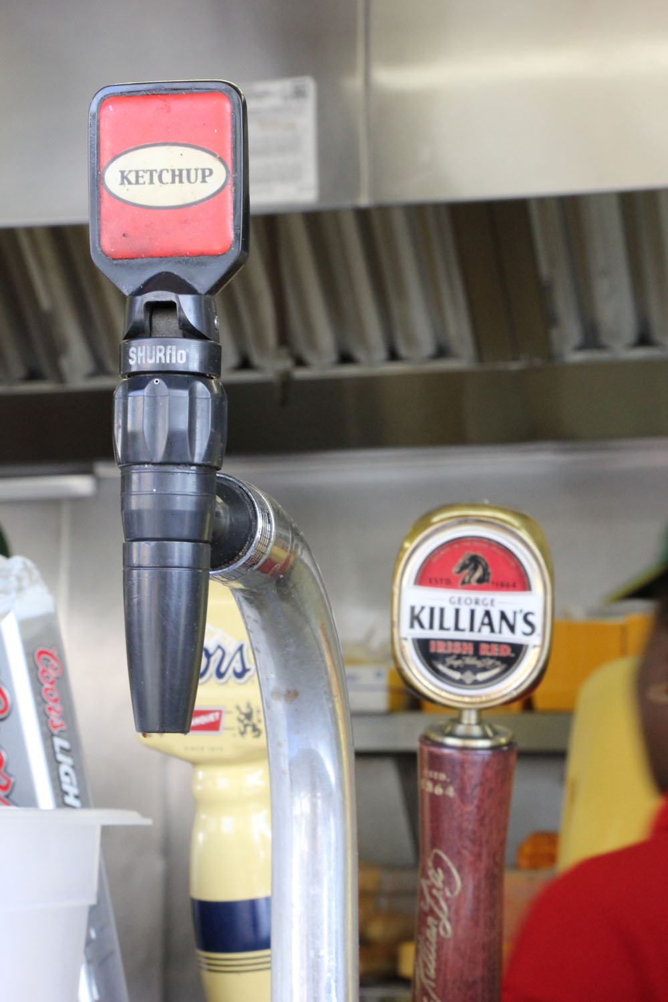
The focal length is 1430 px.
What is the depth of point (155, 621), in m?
0.43
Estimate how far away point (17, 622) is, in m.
0.65
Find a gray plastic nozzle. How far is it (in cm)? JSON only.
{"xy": [168, 518], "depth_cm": 43.6}
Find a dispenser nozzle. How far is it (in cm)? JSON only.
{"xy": [170, 356], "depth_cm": 44.1}
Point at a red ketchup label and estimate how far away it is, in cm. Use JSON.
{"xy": [165, 176], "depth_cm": 44.9}
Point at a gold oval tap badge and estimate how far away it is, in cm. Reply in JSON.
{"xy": [473, 605], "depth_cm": 66.5}
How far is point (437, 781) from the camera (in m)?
0.65
